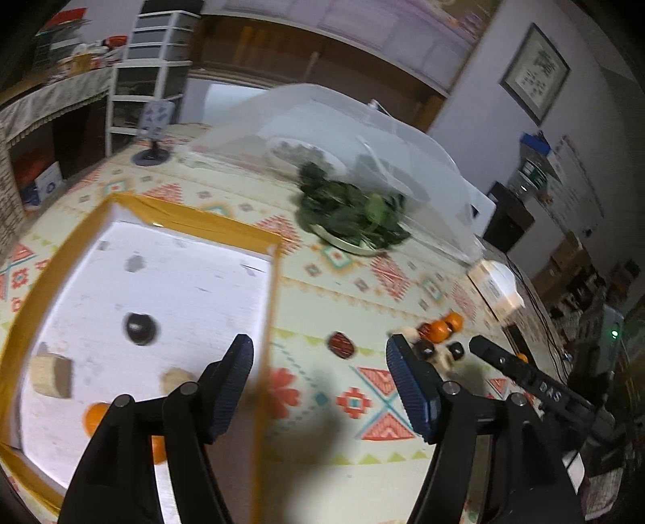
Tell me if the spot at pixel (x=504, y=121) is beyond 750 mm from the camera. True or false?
true
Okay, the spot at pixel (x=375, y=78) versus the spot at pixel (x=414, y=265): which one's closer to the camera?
the spot at pixel (x=414, y=265)
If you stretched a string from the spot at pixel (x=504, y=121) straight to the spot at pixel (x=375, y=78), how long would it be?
898 mm
